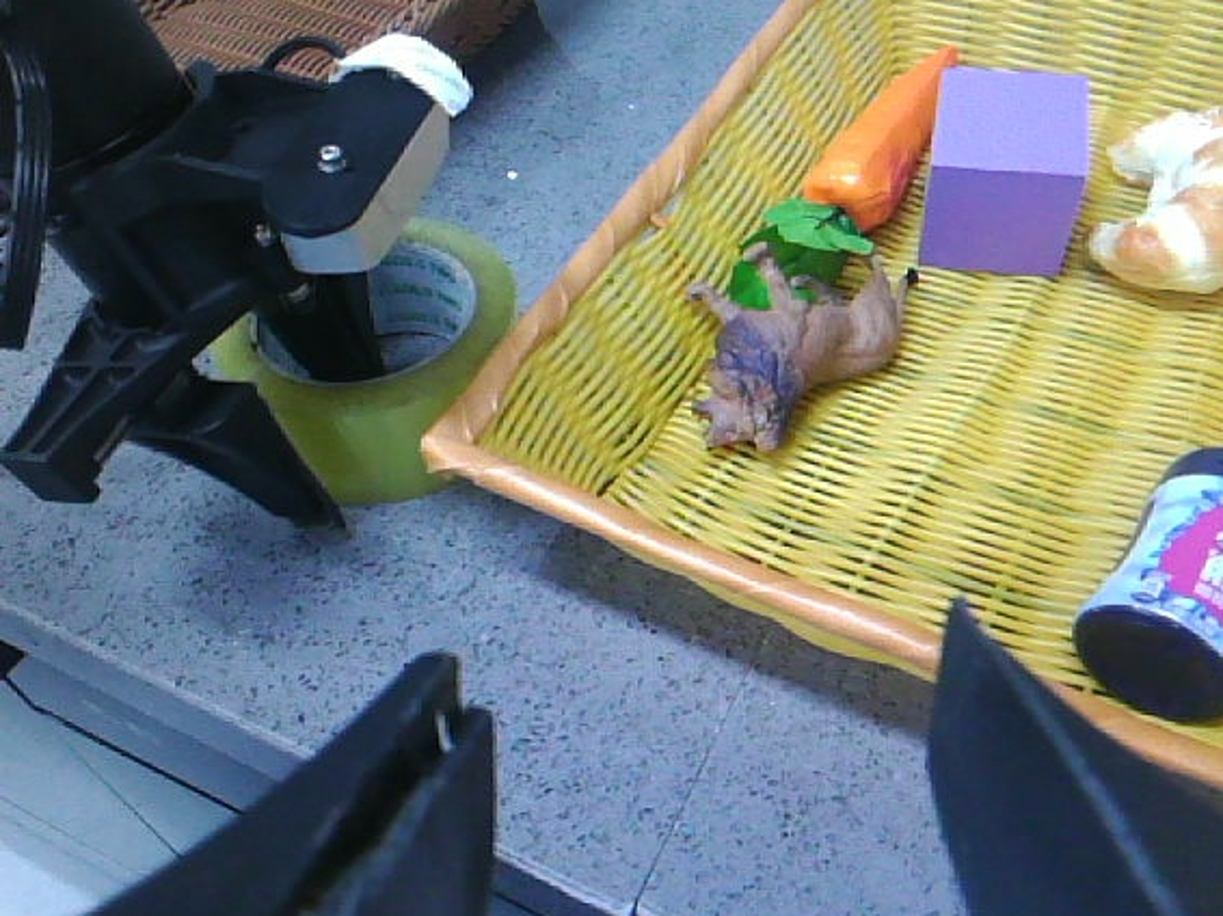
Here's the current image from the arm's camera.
the purple cube at (1010, 141) is the destination; in depth from the camera, the brown wicker basket at (223, 1) goes closer
toward the brown wicker basket at (223, 1), the camera-relative depth direction for the ginger-like root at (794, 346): farther
The translation of the tape at (444, 299) that puts it where the purple cube at (1010, 141) is, in camera coordinates, is 0.228m to the right, 0.062m up and 0.006m back.
Which way the tape moves to reach the ginger-like root, left or right in the image: right.
The side of the image the tape must move toward to reach the brown wicker basket at (223, 1) is the left.
the on-screen vertical direction for getting the brown wicker basket at (223, 1) to the ginger-like root is down
